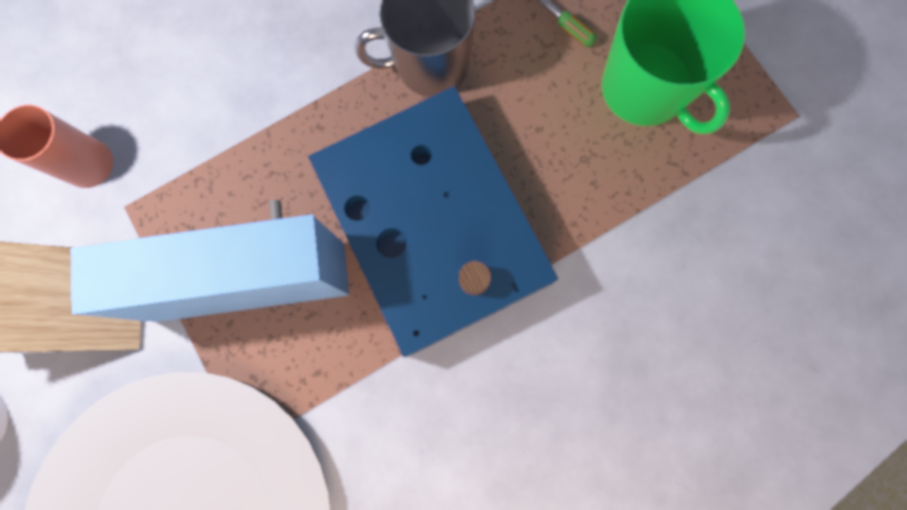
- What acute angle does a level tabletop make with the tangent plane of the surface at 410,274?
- 0°.
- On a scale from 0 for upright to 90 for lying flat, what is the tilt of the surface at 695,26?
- 5°.
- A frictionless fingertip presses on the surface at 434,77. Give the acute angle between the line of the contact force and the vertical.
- 87°.
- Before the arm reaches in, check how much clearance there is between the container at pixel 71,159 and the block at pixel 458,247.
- 199 mm.
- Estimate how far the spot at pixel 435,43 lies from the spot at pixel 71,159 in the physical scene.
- 343 mm.
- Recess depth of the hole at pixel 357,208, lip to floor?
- 17 mm.
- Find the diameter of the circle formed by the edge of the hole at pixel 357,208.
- 23 mm.
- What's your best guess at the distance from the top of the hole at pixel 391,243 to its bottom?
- 16 mm.
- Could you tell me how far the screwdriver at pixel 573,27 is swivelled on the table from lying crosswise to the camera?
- 44°.
